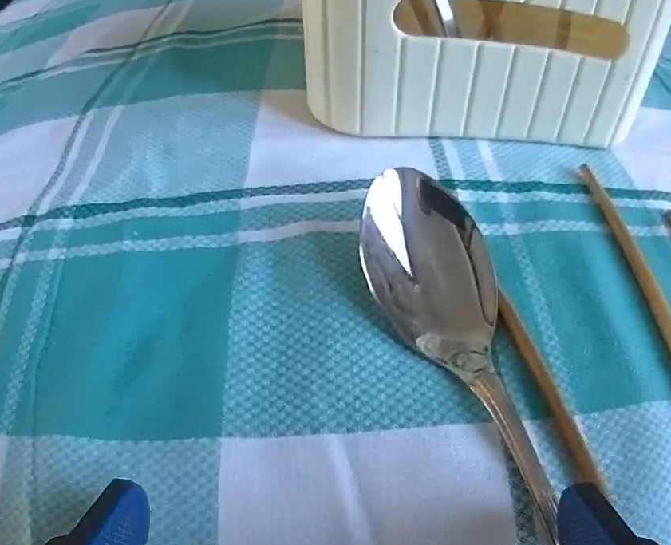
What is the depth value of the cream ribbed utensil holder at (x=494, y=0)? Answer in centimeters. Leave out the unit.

15.6

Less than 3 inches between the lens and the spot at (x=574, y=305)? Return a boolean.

false

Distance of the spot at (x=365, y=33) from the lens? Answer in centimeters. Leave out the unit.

16.9

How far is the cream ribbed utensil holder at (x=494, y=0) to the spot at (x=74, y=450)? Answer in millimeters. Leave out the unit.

203

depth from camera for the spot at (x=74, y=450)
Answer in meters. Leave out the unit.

0.120

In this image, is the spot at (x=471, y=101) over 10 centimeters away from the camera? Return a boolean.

true

